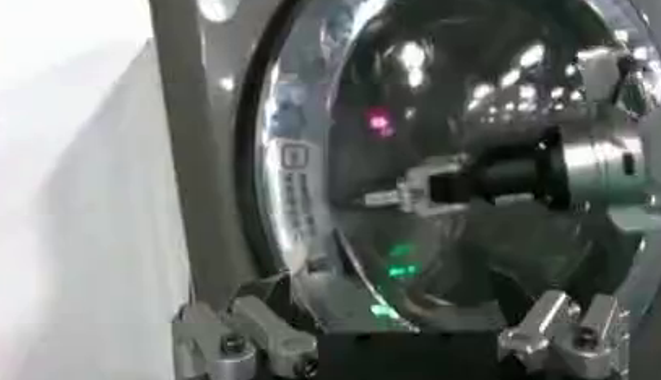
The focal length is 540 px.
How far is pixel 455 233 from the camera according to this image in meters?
0.614

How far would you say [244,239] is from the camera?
1.822 feet

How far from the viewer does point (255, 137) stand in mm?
544

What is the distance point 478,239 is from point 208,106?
0.334m

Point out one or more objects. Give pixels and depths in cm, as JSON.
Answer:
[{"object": "door", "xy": [501, 34], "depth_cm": 63.3}]

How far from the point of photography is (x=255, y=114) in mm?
547

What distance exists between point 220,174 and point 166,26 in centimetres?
16.6

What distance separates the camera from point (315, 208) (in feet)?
1.802

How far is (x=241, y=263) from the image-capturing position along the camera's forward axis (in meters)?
0.557

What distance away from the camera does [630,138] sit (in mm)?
449

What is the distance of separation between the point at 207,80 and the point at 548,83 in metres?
0.412

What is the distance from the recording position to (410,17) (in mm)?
599

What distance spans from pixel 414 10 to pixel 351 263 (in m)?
0.294

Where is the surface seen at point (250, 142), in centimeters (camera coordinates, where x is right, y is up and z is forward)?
(-7.9, 4.9, 54.6)

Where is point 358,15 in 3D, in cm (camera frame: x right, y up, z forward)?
(3.0, 18.5, 56.0)
